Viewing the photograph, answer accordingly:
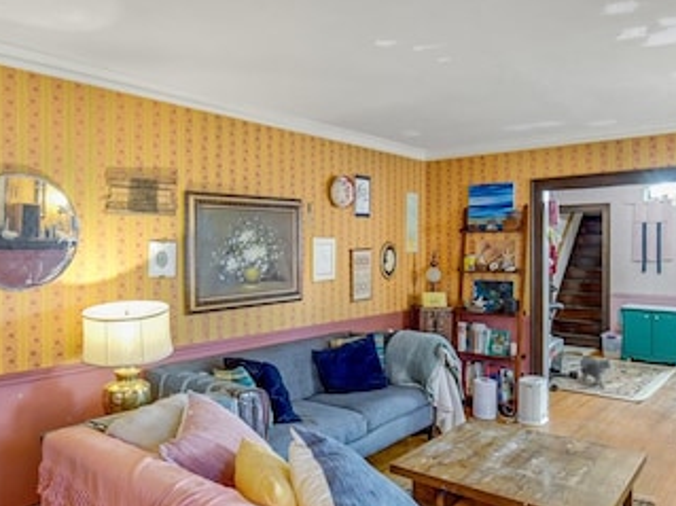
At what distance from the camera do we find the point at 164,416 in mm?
2242

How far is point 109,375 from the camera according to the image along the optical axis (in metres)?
3.28

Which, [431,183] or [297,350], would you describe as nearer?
[297,350]

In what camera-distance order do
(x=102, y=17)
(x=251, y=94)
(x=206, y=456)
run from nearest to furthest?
(x=206, y=456), (x=102, y=17), (x=251, y=94)

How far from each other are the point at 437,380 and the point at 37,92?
10.6 ft

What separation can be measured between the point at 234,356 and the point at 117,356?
3.22ft

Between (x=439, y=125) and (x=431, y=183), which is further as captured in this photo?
(x=431, y=183)

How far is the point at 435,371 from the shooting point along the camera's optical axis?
4293 mm

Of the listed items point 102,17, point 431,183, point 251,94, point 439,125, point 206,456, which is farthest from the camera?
point 431,183

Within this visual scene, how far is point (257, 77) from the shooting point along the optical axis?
133 inches

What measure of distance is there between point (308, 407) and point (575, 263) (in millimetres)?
6617

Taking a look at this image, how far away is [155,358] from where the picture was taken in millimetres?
2899

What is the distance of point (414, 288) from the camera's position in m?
5.92

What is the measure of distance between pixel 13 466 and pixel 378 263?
11.4ft

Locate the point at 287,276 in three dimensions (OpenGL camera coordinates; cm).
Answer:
(-40, -20, -438)

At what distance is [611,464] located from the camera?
111 inches

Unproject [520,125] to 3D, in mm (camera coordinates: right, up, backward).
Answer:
(1502, 1031, -4755)

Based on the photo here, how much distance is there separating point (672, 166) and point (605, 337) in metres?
4.13

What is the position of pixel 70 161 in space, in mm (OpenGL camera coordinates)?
(-1478, 493, -3134)

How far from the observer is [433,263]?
19.4 feet

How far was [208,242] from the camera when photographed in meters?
3.82

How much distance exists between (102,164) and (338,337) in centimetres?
219

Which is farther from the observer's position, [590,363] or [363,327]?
[590,363]
